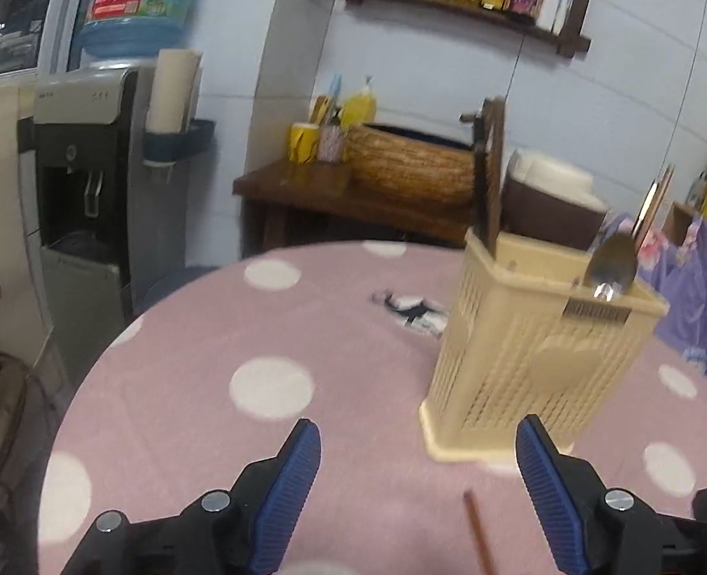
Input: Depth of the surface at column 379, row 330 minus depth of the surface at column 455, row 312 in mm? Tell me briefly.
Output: Depth difference is 148mm.
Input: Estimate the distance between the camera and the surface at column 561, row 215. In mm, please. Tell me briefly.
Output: Approximately 708mm.
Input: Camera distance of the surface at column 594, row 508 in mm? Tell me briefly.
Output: About 60mm.
